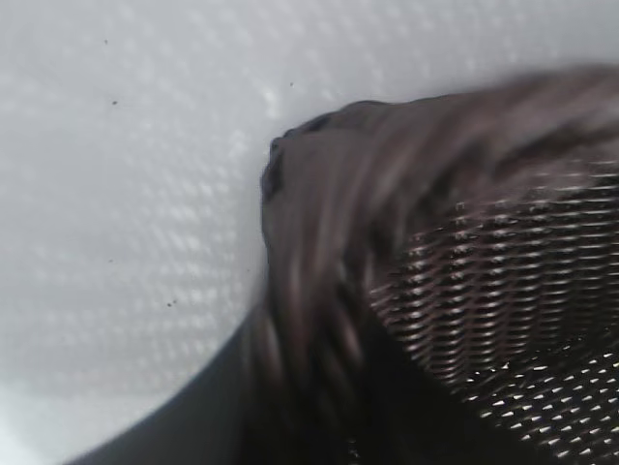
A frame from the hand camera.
What distance separates pixel (19, 24) from the camera? Use a full sentence.
Answer:
From the viewpoint of this photo, pixel (19, 24) is 5.5 inches away.
What's the depth of pixel (483, 277) in this frame? Use a full sentence.
Answer:
Seen from the camera, pixel (483, 277) lies at a depth of 8.4 inches.
I want the one farther from the camera, pixel (348, 65) or pixel (26, 50). Use a full sentence.
Answer:
Between pixel (348, 65) and pixel (26, 50), the object deeper in the scene is pixel (348, 65).
Who is nearer to the camera, pixel (394, 421) or pixel (139, 20)? Use a full sentence.
Answer:
Between pixel (394, 421) and pixel (139, 20), the one closer to the camera is pixel (394, 421).
Depth to pixel (501, 54), please. Use a full sentence.
Answer:
Pixel (501, 54) appears at a camera distance of 7.8 inches.
